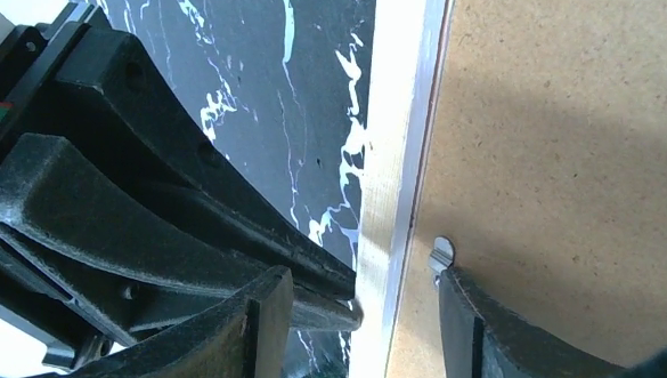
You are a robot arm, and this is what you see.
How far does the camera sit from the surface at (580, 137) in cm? about 10.0 centimeters
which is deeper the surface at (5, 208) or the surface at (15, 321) the surface at (15, 321)
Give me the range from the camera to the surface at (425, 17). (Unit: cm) about 12.1 centimeters
